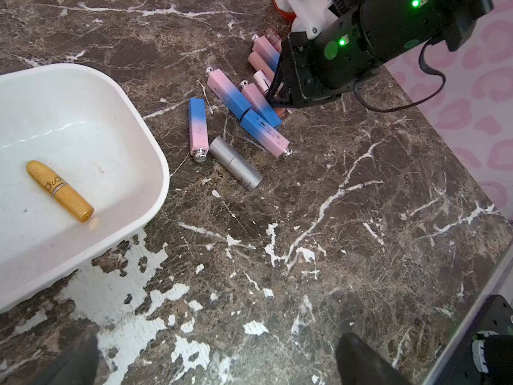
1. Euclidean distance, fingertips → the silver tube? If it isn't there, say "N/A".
0.233 meters.
